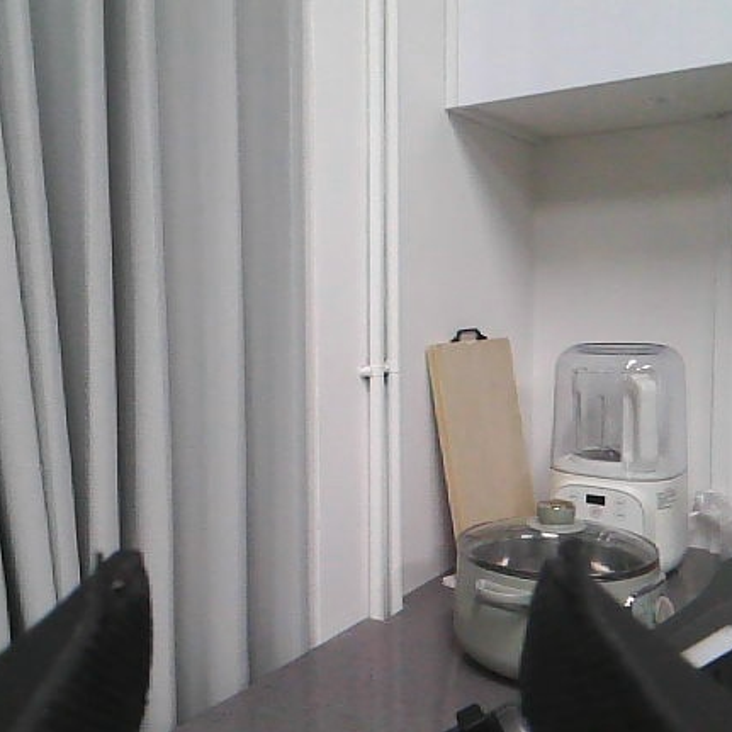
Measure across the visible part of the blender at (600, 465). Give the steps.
Physical span ~ 21.4 cm
Edge pixels: (551, 465), (686, 465)
Span in pixels = 686 - 551 = 135 px
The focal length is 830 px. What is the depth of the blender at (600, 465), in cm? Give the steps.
Distance from the camera = focal length * physical span / span in pixels = 830 * 21.4 / 135 = 131.6 cm
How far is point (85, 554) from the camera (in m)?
0.827
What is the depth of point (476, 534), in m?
1.115
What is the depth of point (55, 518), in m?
0.778
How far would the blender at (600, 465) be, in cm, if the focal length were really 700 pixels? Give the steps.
Distance from the camera = focal length * physical span / span in pixels = 700 * 21.4 / 135 = 111.0 cm
